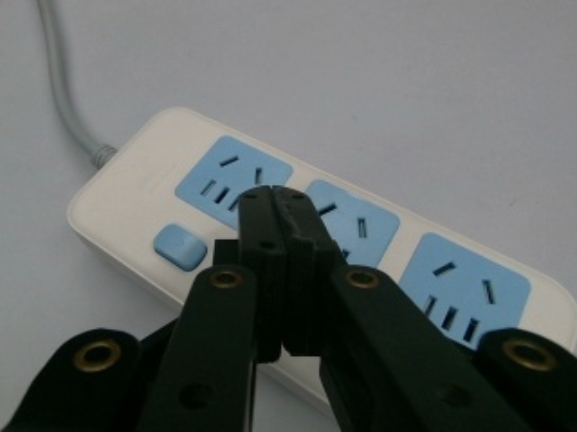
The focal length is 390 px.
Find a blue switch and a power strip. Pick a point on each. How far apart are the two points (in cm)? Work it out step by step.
Blue switch: at (181, 247), depth: about 13.4 cm
Power strip: at (372, 236), depth: about 13.1 cm
Offset in the image plane: about 6.5 cm
Depth offset = 13.4 - 13.1 = 0.3 cm
Straight-line distance = sqrt(offset in the image plane^2 + depth offset^2) = sqrt(6.5^2 + 0.3^2) = 6.5 cm
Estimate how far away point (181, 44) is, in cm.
23.8
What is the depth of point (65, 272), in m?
0.17
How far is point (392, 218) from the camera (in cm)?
13.4
